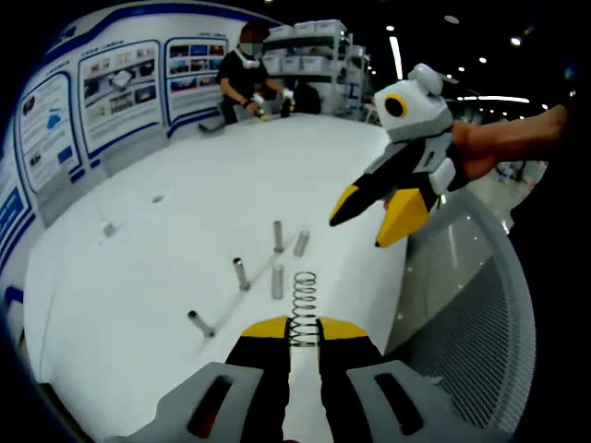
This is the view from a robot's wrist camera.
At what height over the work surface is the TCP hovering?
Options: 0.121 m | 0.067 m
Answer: 0.121 m
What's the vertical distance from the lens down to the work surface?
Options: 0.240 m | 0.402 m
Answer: 0.240 m
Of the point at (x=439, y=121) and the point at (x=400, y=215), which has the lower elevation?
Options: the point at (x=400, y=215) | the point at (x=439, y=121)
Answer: the point at (x=400, y=215)
